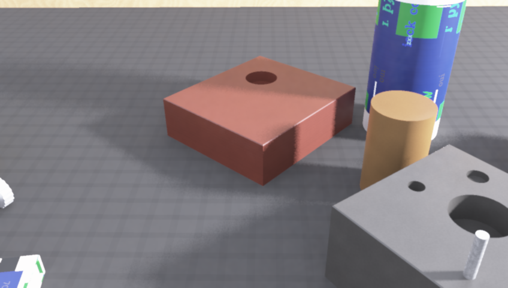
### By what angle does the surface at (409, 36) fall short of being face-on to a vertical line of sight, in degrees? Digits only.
90

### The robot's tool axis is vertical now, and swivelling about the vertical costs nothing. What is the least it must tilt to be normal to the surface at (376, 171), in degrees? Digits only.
90

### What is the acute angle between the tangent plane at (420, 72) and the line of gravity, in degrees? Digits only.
0

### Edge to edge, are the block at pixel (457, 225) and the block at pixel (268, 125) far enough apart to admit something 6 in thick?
no

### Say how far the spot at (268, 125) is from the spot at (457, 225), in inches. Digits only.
5

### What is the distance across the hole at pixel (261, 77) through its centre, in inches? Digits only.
1

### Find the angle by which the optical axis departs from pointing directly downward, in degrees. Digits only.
57

